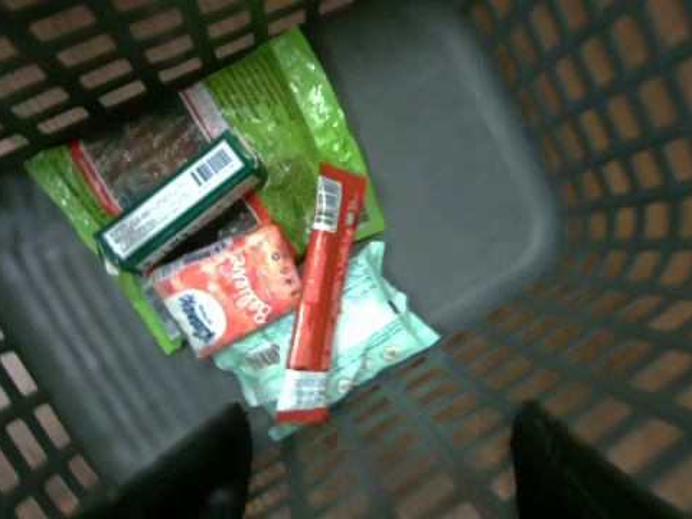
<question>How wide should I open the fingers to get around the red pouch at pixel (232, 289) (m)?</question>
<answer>Around 0.072 m.</answer>
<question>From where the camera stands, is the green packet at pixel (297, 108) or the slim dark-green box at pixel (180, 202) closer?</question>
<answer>The slim dark-green box.</answer>
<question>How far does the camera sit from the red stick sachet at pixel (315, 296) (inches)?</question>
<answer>Around 10.8 in.</answer>
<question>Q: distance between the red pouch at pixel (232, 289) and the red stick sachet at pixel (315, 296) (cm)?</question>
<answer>Around 4.6 cm.</answer>
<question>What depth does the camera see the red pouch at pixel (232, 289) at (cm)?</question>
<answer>Around 26.1 cm.</answer>
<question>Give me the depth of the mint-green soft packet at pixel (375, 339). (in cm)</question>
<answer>Around 29.4 cm.</answer>
